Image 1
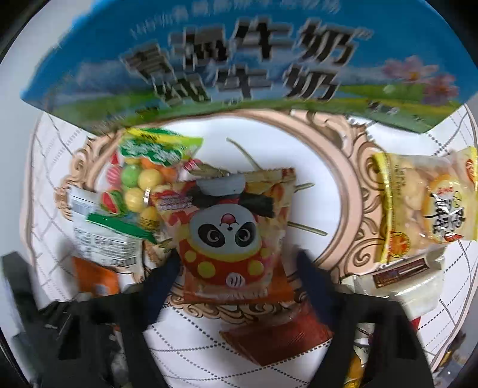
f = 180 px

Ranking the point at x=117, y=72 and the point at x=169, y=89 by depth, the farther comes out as the point at x=169, y=89.
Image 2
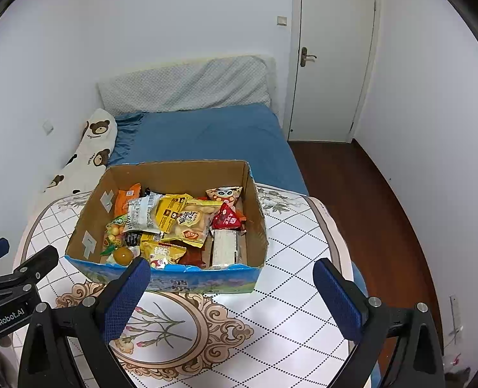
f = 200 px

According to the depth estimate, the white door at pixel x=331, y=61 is 1298 millimetres from the camera.
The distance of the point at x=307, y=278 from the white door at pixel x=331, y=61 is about 1770 millimetres.
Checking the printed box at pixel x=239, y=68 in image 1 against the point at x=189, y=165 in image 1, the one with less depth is the printed box at pixel x=239, y=68 in image 1.
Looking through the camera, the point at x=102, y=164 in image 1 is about 143 millimetres away.
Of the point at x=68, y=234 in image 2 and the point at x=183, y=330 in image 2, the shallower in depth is the point at x=183, y=330 in image 2.
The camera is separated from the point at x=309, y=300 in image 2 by 295 millimetres.
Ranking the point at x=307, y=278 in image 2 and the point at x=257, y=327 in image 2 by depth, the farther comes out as the point at x=307, y=278 in image 2.
